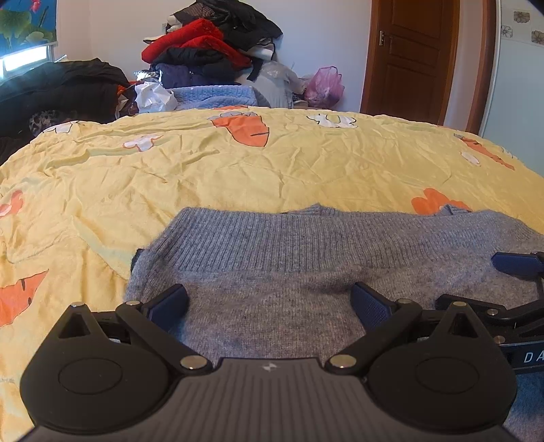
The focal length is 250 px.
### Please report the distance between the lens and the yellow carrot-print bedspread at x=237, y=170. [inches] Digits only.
10.8

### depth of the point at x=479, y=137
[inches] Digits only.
20.9

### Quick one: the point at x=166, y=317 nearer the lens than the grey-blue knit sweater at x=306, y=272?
yes

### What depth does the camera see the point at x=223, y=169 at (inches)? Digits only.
10.8

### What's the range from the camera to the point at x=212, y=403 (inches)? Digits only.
1.8

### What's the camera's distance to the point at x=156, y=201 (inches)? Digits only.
8.6

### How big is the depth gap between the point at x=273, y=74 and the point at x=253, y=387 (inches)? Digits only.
55.4

